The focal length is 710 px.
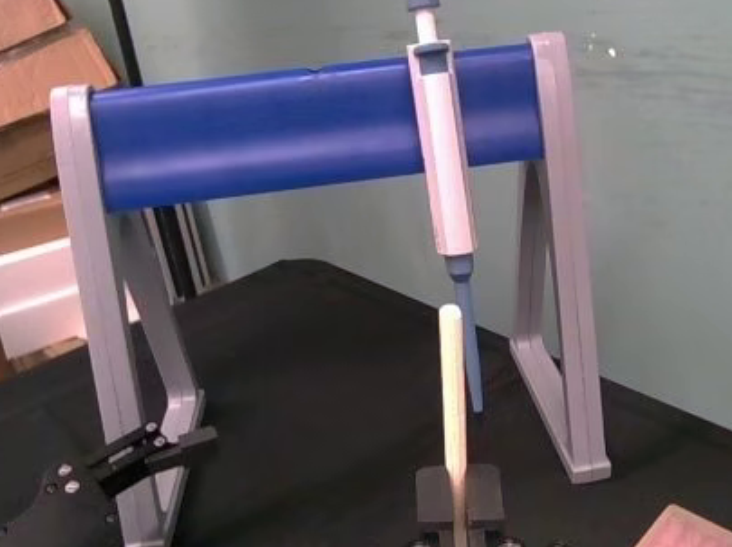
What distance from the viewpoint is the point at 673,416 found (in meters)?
0.50

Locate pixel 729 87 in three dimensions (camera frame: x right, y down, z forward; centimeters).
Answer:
(35.1, -18.0, 65.4)

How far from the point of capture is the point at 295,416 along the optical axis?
1.863 feet

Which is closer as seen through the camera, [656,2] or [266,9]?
[656,2]

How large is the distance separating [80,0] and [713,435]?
182.4 cm

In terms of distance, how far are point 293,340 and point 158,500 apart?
0.24 m

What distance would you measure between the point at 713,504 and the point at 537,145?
0.803ft

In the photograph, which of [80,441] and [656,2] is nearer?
[80,441]

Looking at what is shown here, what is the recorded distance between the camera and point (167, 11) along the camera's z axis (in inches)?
57.71

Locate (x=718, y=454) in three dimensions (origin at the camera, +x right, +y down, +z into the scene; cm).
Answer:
(23.4, 12.0, 46.4)

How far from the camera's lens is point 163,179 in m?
0.41

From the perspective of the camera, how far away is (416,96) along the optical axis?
0.39 meters

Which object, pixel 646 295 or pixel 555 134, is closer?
pixel 555 134

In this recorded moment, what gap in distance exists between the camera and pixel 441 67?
38.1 cm

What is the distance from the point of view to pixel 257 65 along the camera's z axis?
128.0 cm

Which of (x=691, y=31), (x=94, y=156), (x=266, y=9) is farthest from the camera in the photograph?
(x=266, y=9)

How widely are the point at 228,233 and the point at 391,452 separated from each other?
1203 millimetres

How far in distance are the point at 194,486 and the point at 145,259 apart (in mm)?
163

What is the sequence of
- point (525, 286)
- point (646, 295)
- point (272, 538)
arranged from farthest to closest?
point (646, 295) > point (525, 286) > point (272, 538)

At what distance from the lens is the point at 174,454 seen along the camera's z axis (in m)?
0.35

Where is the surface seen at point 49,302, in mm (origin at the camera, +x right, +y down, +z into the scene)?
(-693, 61, 1617)

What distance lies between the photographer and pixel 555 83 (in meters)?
0.41

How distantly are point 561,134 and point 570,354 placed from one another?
136 millimetres
